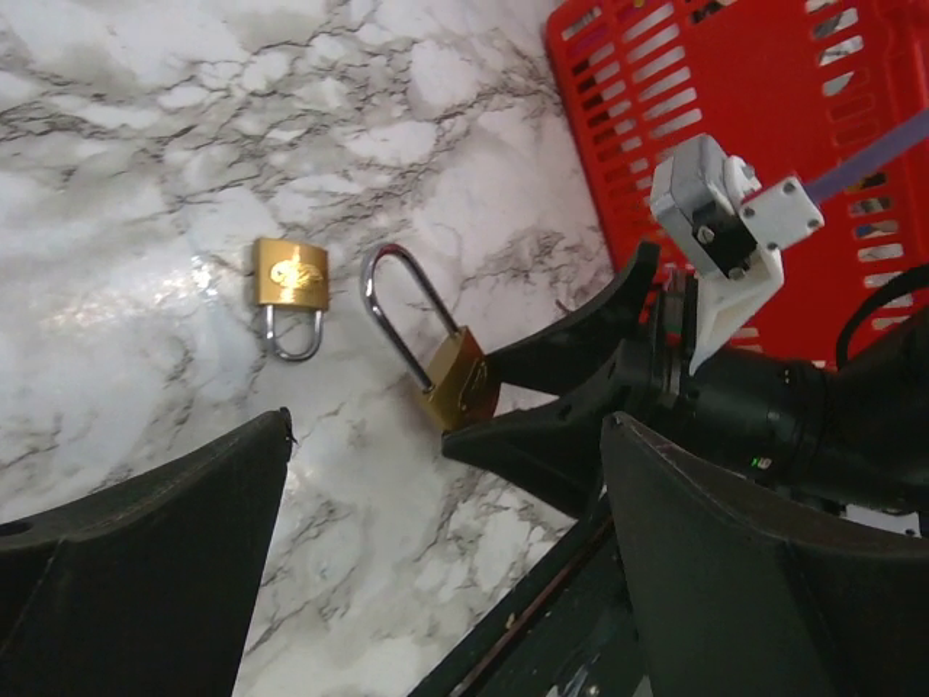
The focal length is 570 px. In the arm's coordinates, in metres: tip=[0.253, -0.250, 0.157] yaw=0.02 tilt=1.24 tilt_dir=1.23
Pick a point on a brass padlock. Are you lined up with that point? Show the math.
Brass padlock: pixel (292, 269)
Spot straight below the gripper: (219, 448)
Error right in the image ≈ 0.021 m
Error up in the image ≈ 0.084 m
Image right, in the arm's axes = (cos(yaw), sin(yaw)) = (cos(0.02), sin(0.02)) = (1.000, 0.020)
Image up, in the arm's axes = (-sin(yaw), cos(yaw)) = (-0.020, 1.000)
Move = error right × image right + error up × image up = 0.021 × (1.000, 0.020) + 0.084 × (-0.020, 1.000) = (0.019, 0.084) m
Goal = tip + move = (0.253, -0.250) + (0.019, 0.084) = (0.272, -0.166) m
Distance to move = √(0.019² + 0.084²) = 0.086 m
Lined up (within 0.02 m)? 0.086 ≥ 0.02, so no
